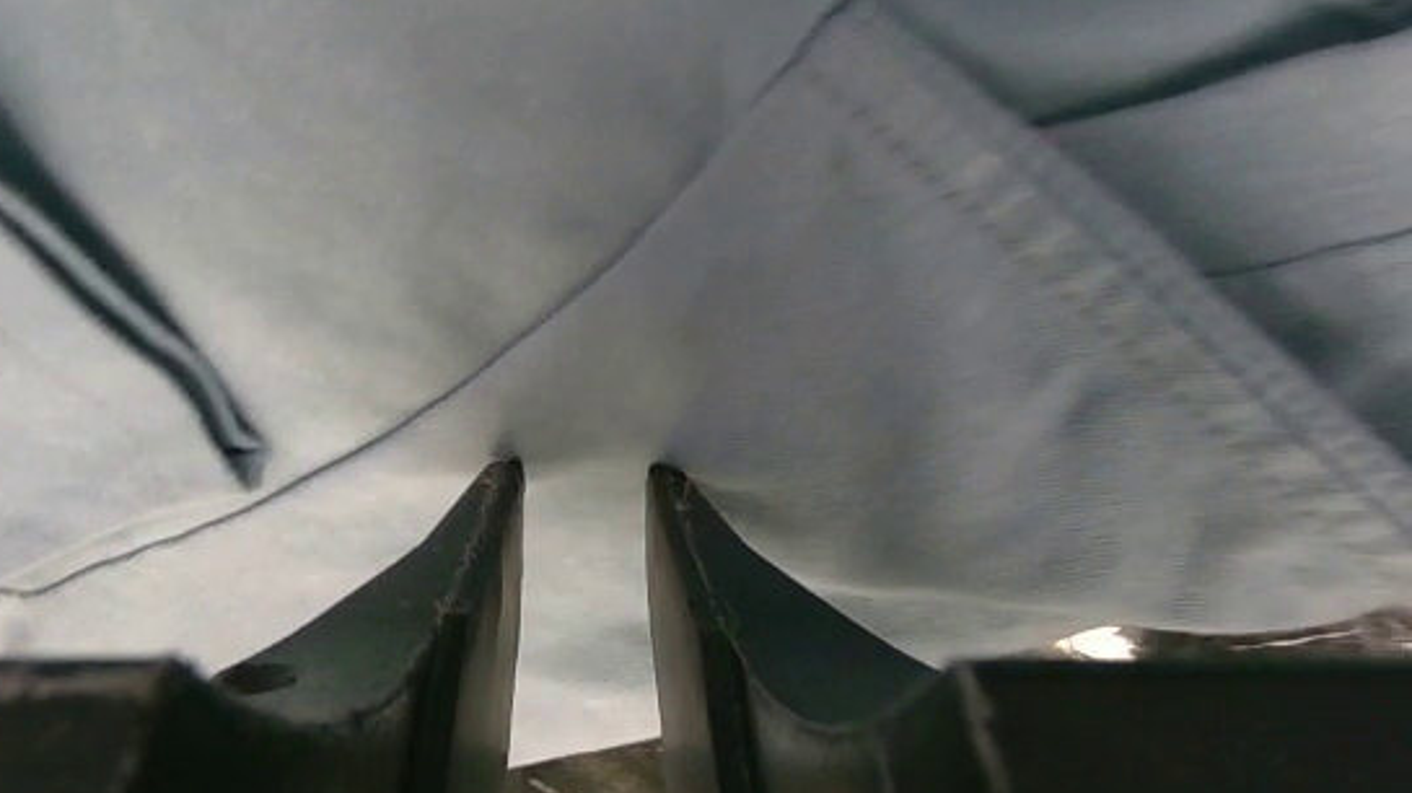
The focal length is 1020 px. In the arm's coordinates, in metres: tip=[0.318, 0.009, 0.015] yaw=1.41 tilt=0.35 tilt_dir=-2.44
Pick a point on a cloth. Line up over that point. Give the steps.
Cloth: at (286, 125)
Where the gripper would land: (583, 485)
Error right in the picture ~ -0.036 m
Error up in the picture ~ 0.054 m
Picture right, in the arm's axes = (cos(yaw), sin(yaw)) = (cos(1.41), sin(1.41)) = (0.160, 0.987)
Picture up, in the arm's axes = (-sin(yaw), cos(yaw)) = (-0.987, 0.160)
Move = error right * picture right + error up * picture up = -0.036 * (0.160, 0.987) + 0.054 * (-0.987, 0.160) = (-0.059, -0.027) m
Target = tip + move = (0.318, 0.009) + (-0.059, -0.027) = (0.259, -0.018) m
Distance to move = sqrt((-0.059)**2 + (-0.027)**2) = 0.065 m
Lined up to begin with (within 0.02 m)? 0.065 >= 0.02, so no
